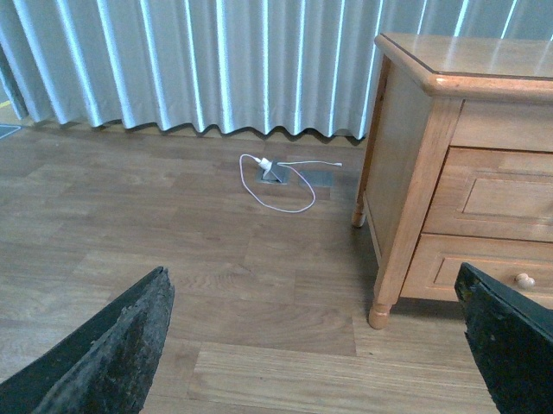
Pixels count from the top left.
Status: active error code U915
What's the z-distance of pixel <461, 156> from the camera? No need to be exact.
464 mm
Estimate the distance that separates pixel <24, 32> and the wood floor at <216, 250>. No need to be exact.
1217 mm
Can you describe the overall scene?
This is an indoor room with wood-look flooring and a pale, pleated curtain across the back. A wooden cabinet stands on the right, and a white cable lies on the floor near the curtain. Two dark gripper fingers reach in from the lower corners.
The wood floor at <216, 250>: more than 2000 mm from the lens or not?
nope
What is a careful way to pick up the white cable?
Unplug it by gripping the plug rather than pulling on the cord.
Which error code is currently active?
U915
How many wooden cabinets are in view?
Just one
